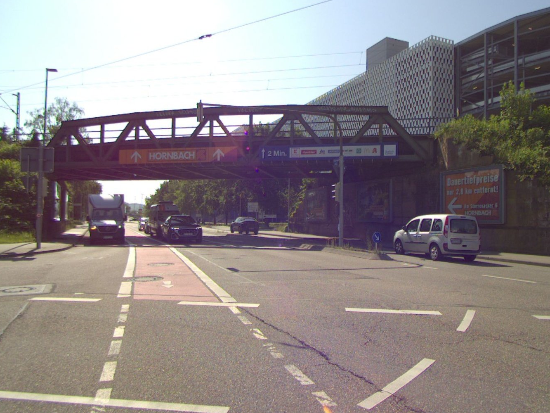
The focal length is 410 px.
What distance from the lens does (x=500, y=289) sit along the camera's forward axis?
8.76 metres

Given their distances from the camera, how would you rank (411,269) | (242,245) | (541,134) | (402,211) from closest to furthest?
(411,269)
(242,245)
(541,134)
(402,211)

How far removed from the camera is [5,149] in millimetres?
29211

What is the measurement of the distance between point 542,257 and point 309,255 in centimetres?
901

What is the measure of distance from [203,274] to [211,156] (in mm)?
18434

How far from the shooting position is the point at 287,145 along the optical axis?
88.7 ft

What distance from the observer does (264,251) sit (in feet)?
57.1

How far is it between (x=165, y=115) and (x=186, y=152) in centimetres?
348

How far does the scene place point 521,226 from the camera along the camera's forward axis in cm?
1915

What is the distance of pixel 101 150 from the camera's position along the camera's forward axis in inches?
1202

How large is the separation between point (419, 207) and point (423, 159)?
9.65ft

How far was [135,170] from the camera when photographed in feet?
115

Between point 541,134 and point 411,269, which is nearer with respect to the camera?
point 411,269

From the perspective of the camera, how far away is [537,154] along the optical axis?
19526mm

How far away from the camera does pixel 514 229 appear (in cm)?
1948

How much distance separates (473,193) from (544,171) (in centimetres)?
348

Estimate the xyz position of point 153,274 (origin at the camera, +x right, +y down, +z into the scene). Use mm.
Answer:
(-3216, 1718, 10657)

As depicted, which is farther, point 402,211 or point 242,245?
point 402,211

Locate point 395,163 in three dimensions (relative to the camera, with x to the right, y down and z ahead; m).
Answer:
(8.53, -2.91, 28.93)

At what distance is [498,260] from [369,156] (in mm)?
12388

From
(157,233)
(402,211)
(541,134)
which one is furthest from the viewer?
(157,233)

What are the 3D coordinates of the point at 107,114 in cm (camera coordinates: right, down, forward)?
(-1249, -664, 3019)
